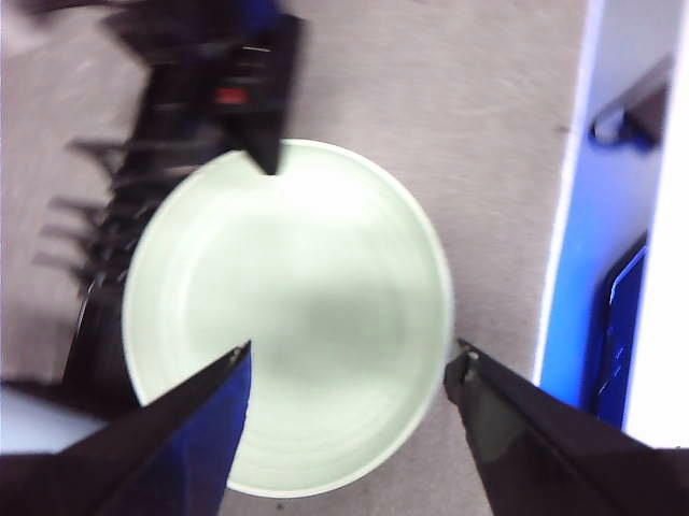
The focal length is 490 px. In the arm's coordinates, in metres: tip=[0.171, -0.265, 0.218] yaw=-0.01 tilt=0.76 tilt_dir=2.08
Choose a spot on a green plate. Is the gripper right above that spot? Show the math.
Green plate: at (292, 324)
Where the gripper would land: (500, 389)
Offset right in the image: about -0.111 m
Offset up in the image: about 0.040 m
Image right, in the arm's axes = (cos(yaw), sin(yaw)) = (cos(-0.01), sin(-0.01)) = (1.000, -0.010)
Image up, in the arm's axes = (-sin(yaw), cos(yaw)) = (0.010, 1.000)
Move = offset right * image right + offset up * image up = -0.111 * (1.000, -0.010) + 0.040 * (0.010, 1.000) = (-0.111, 0.041) m
Target = tip + move = (0.171, -0.265) + (-0.111, 0.041) = (0.060, -0.224) m
Length of the move = sqrt((-0.111)^2 + 0.041^2) = 0.118 m
Lined up (within 0.02 m)? 0.118 >= 0.02, so no
